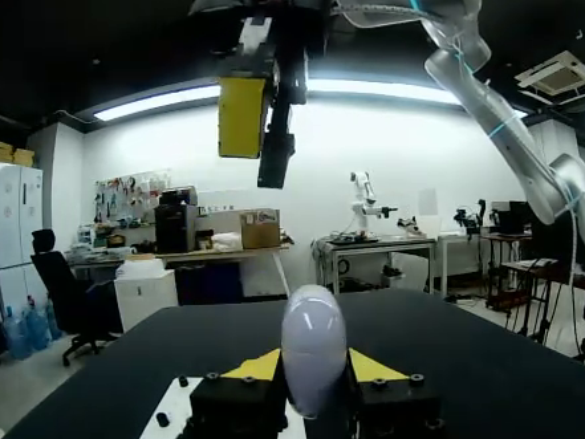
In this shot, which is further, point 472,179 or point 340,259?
point 472,179

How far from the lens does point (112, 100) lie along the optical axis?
8.950ft

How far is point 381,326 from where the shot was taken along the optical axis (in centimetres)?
45.1

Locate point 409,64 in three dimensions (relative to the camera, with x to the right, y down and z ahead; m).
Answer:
(1.358, -1.944, 2.836)

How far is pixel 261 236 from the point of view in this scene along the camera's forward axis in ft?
8.158

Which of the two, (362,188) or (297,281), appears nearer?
(362,188)

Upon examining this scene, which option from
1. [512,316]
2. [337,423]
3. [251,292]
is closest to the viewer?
[337,423]

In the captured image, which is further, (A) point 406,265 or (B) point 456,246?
(B) point 456,246

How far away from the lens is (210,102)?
3.192 metres

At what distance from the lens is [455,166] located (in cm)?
316.8

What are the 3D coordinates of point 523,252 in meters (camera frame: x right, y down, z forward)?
(2.356, 0.282, 2.145)

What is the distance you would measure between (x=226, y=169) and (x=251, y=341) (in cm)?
289.4

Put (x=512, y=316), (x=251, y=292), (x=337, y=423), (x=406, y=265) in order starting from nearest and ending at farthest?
(x=337, y=423)
(x=512, y=316)
(x=406, y=265)
(x=251, y=292)

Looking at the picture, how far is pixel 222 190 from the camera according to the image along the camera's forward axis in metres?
3.107

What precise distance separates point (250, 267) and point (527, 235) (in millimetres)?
2934

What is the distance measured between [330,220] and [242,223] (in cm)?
108.6

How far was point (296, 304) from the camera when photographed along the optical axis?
0.112 meters

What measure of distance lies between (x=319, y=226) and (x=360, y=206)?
0.571 metres

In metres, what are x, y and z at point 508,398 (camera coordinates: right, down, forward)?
(0.222, 0.182, 0.179)

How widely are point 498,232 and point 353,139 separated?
1.949 metres

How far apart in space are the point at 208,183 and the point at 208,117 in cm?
85.0

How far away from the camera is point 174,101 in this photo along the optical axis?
282.6 centimetres

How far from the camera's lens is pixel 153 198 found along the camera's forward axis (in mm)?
3069
